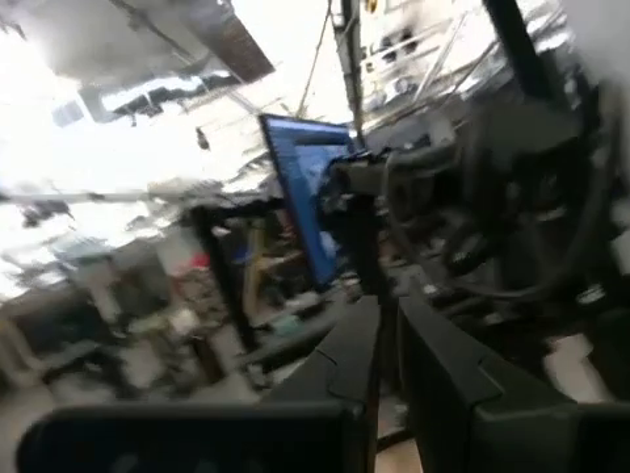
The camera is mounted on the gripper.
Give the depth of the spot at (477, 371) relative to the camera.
6.5cm.
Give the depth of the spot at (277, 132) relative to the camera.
96.1cm.
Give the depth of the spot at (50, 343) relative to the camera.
401.9cm.
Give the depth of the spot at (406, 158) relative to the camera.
38.0cm.
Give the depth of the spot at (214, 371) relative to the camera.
435.3cm.
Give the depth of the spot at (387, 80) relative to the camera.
447.2cm.
